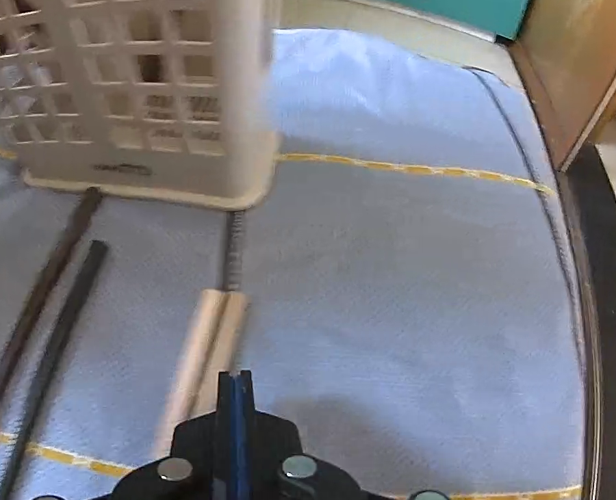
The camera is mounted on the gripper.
1. quick check: the spot at pixel (558, 257) or the pale chopsticks at pixel (211, 334) closer to cam? Use a full sentence.
When the spot at pixel (558, 257) and the pale chopsticks at pixel (211, 334) are compared by distance to the camera, the closer is the pale chopsticks at pixel (211, 334).
2. How far away from the viewer does the spot at pixel (557, 351) sit? Use a full sentence.
The depth at the spot at pixel (557, 351) is 6.3 in.
3. Farther one, the spot at pixel (280, 167) or the spot at pixel (595, 227)? Use a full sentence.
Of the spot at pixel (280, 167) and the spot at pixel (595, 227), the more distant from the viewpoint is the spot at pixel (595, 227).
4. how far away is the spot at pixel (206, 459) from the camera in this shot
Use a full sentence.
From where the picture was taken, the spot at pixel (206, 459) is about 3.4 in away.
